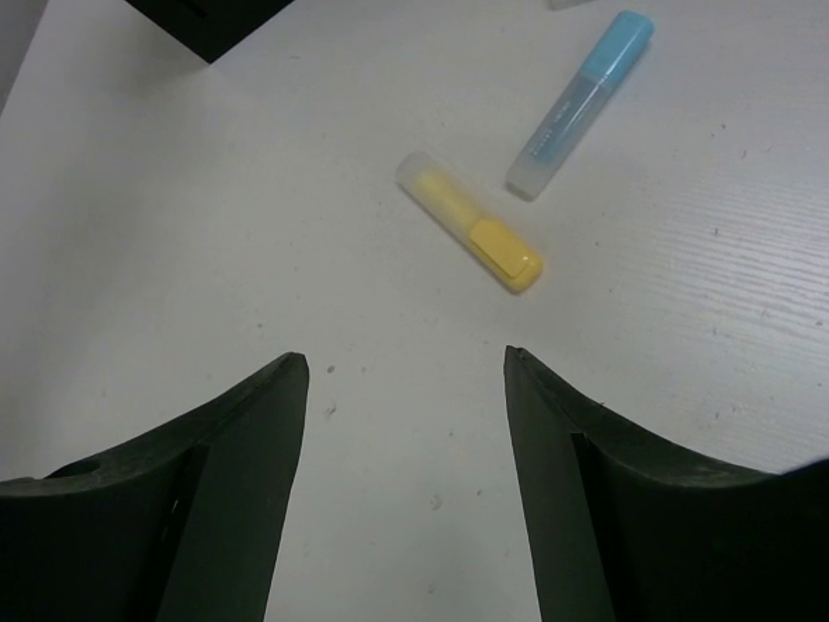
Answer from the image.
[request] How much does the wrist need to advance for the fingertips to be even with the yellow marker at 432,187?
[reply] Around 19.2 centimetres
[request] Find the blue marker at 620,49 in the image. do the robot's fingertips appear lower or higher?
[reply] Lower
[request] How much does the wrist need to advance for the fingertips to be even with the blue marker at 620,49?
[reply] Around 22.3 centimetres
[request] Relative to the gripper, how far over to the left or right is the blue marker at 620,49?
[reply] Right: 11.7 centimetres
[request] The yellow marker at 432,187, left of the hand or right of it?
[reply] Right
